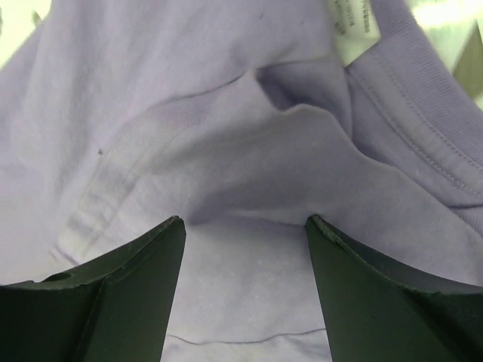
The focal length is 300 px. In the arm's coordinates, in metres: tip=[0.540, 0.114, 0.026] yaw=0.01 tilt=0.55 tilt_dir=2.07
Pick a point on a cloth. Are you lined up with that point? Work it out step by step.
Cloth: pixel (219, 113)
Going straight down, the gripper lands at: (247, 217)
Gap right in the image ≈ -0.011 m
Gap up in the image ≈ 0.053 m
Image right, in the arm's axes = (cos(yaw), sin(yaw)) = (cos(0.01), sin(0.01)) = (1.000, 0.010)
Image up, in the arm's axes = (-sin(yaw), cos(yaw)) = (-0.010, 1.000)
Move = gap right * image right + gap up * image up = -0.011 * (1.000, 0.010) + 0.053 * (-0.010, 1.000) = (-0.012, 0.053) m
New position = tip + move = (0.540, 0.114) + (-0.012, 0.053) = (0.528, 0.167) m
Length of the move = sqrt((-0.012)^2 + 0.053^2) = 0.054 m
Lined up (within 0.02 m)? 0.054 >= 0.02, so no
